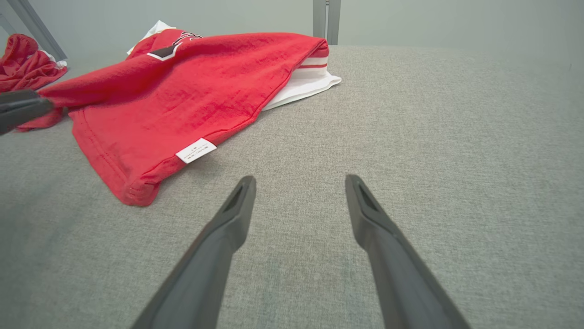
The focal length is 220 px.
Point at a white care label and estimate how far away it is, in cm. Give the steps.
Position in the image: (201, 146)
Endpoints: (180, 158), (210, 142)
Size in pixels = √((210 - 180)² + (158 - 142)²) = 34 px
True size ≈ 2.8 cm
Depth = focal length × true size / size in pixels = 220 × 2.8 / 34 = 18.1 cm
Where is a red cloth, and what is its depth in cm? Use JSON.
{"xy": [163, 99], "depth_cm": 24.3}
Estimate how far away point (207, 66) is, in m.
0.247
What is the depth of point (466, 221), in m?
0.160
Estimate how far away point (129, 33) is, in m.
0.742
